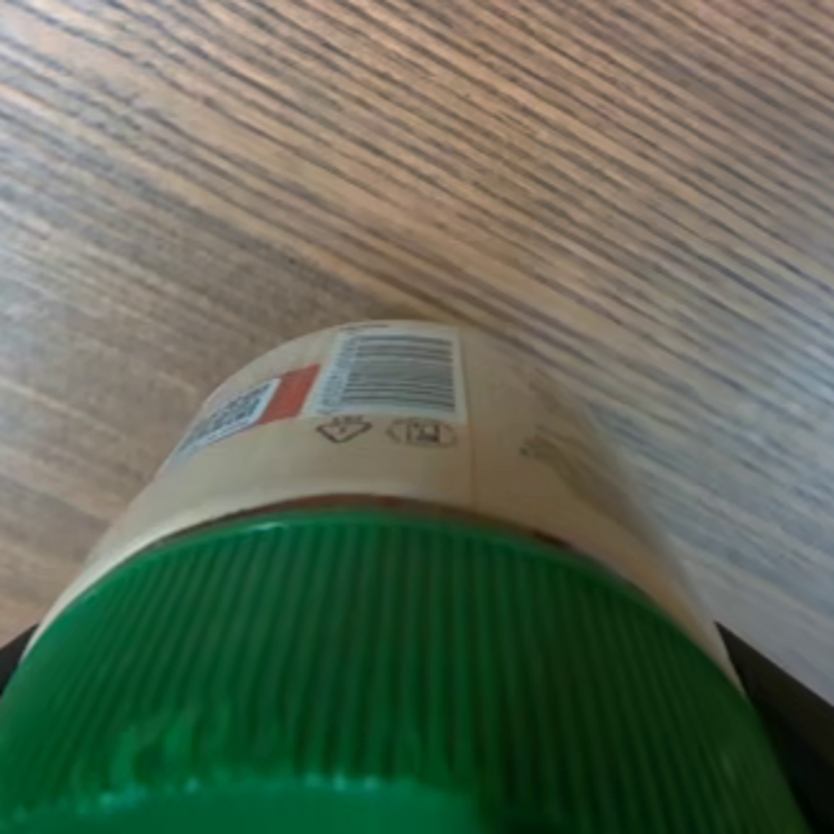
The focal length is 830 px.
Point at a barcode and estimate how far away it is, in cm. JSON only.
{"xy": [390, 372], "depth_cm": 11.0}
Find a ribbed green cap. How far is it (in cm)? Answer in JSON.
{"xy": [333, 668], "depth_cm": 5.6}
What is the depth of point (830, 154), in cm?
13.3
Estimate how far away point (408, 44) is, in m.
0.13
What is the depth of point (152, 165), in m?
0.14
